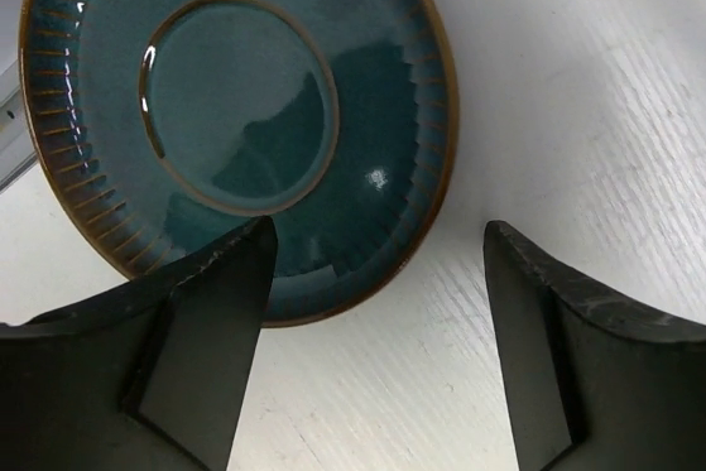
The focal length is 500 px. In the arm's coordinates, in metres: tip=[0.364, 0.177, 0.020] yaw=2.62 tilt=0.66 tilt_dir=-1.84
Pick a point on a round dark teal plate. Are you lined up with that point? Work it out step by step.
Round dark teal plate: at (236, 57)
Going straight down, the gripper lands at: (376, 230)
Error right in the picture ≈ -0.043 m
Error up in the picture ≈ 0.051 m
Picture right, in the arm's axes = (cos(yaw), sin(yaw)) = (cos(2.62), sin(2.62)) = (-0.867, 0.498)
Picture up, in the arm's axes = (-sin(yaw), cos(yaw)) = (-0.498, -0.867)
Move = error right · picture right + error up · picture up = -0.043 · (-0.867, 0.498) + 0.051 · (-0.498, -0.867) = (0.012, -0.066) m
Target = tip + move = (0.364, 0.177) + (0.012, -0.066) = (0.376, 0.111) m
Length of the move = √(0.012² + (-0.066)²) = 0.067 m
Lined up (within 0.02 m)? 0.067 ≥ 0.02, so no
